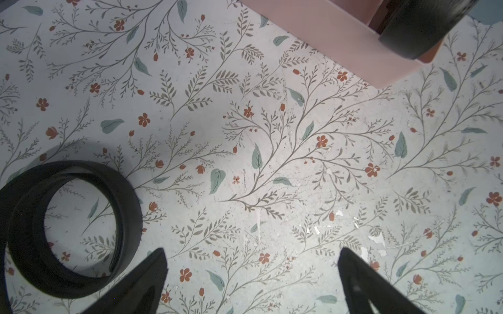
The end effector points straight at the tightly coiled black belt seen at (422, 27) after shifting 0.13 meters to the right and 0.11 meters up.
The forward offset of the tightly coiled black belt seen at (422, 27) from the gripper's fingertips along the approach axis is 0.10 meters.
